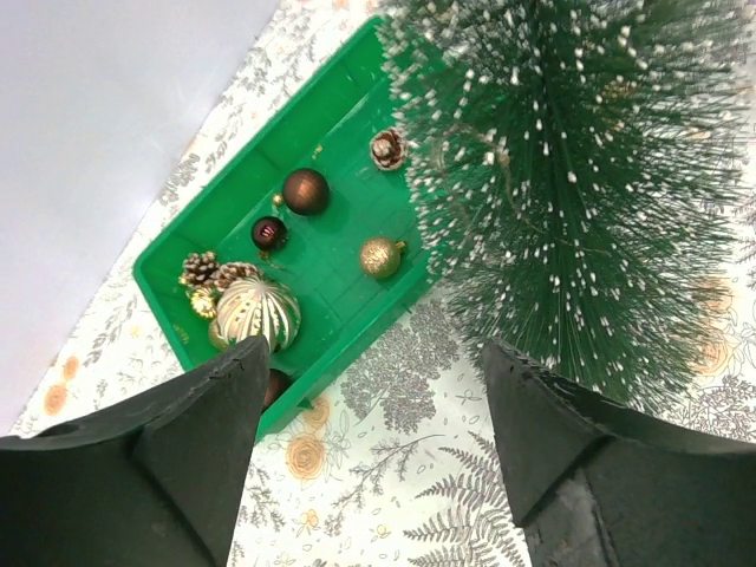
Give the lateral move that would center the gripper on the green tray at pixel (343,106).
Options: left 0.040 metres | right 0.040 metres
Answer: left 0.040 metres
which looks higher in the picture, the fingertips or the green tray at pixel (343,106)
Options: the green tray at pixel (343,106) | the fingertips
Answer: the green tray at pixel (343,106)
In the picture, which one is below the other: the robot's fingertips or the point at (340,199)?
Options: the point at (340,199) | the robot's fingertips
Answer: the robot's fingertips
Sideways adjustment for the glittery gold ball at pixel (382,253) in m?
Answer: right 0.003 metres
